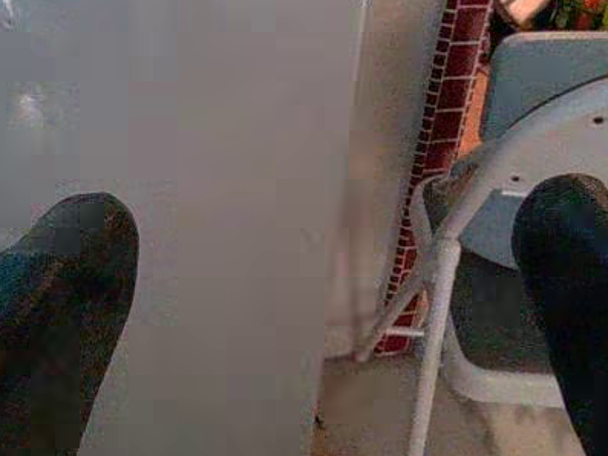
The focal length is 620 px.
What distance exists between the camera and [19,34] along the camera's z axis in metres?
0.275

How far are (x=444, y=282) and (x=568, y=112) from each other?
239mm

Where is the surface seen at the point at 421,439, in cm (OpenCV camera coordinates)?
(13.4, 24.0, 72.3)

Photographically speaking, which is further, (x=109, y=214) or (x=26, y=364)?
(x=109, y=214)

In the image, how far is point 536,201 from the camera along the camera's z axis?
0.330 feet

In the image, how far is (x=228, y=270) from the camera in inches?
16.48

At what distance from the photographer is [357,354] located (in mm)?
1134

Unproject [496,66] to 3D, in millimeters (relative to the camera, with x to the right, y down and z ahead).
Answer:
(259, -217, 831)

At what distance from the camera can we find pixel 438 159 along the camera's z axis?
3.132ft

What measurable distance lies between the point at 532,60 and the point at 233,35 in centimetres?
62.1

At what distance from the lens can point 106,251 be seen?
0.088 m

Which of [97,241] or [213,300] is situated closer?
[97,241]

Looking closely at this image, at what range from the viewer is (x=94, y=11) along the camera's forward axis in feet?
0.931

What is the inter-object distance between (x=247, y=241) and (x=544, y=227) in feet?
1.060

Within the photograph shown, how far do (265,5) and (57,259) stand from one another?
273 mm

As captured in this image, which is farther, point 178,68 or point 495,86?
point 495,86

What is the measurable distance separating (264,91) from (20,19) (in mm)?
134

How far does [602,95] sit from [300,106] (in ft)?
0.729

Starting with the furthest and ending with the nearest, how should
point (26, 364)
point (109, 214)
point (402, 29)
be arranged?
point (402, 29)
point (109, 214)
point (26, 364)

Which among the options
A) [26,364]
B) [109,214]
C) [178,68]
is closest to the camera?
[26,364]

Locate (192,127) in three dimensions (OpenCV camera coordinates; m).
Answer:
(-0.063, -0.056, 0.344)

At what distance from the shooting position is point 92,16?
11.19 inches

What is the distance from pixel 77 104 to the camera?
0.307 meters
